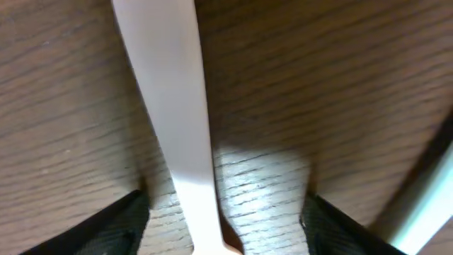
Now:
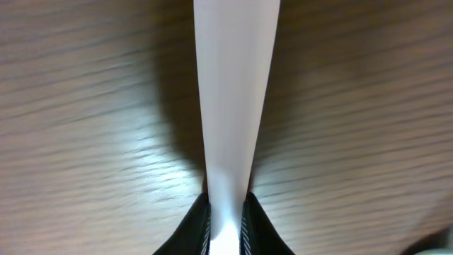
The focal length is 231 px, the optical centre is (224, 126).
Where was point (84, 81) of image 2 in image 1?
out of view
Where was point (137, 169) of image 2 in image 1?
[41, 188]
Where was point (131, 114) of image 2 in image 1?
[19, 137]
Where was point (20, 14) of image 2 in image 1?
out of view
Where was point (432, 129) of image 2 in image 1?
[311, 127]
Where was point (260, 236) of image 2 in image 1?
on the gripper
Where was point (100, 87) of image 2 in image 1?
out of view
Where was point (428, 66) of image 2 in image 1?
[279, 65]
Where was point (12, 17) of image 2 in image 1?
out of view
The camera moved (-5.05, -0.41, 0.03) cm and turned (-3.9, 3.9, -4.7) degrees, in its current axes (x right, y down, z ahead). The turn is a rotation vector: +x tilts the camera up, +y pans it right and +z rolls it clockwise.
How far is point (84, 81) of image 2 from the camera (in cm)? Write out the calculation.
Match in image 1: out of view, so can't triangulate
Estimated depth ≈ 7.5 cm
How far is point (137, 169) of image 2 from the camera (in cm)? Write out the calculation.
Match in image 1: (41, 188)
Lens distortion: small
Without the rotation = (41, 188) rotated by (3.9, -3.9, 4.7) degrees = (13, 158)
Disparity in x = 13 − 137 = -124 px
Pixels from centre = 13 − 224 = -211 px
Depth = (focal length × move right − pixels from centre × move ahead) ÷ disparity = (231 × (-5.05) − (-211) × 0.03) ÷ (-124) = (-1166.55 − (-6.33)) ÷ (-124) = -1160.22 ÷ (-124) = 9.4 cm
